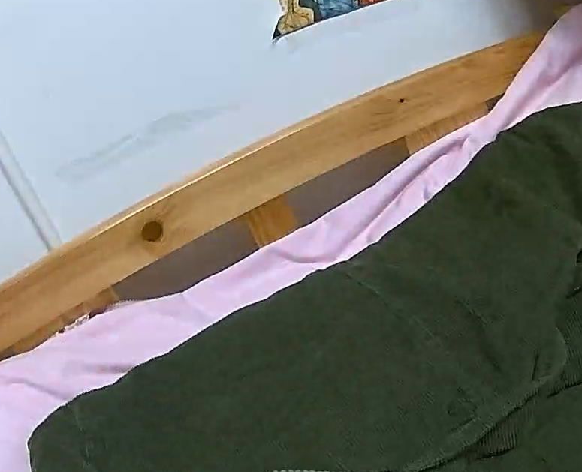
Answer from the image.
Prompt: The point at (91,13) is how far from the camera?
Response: 0.559 m

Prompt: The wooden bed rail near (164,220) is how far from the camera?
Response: 0.554 m

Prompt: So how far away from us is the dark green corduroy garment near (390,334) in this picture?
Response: 0.399 m

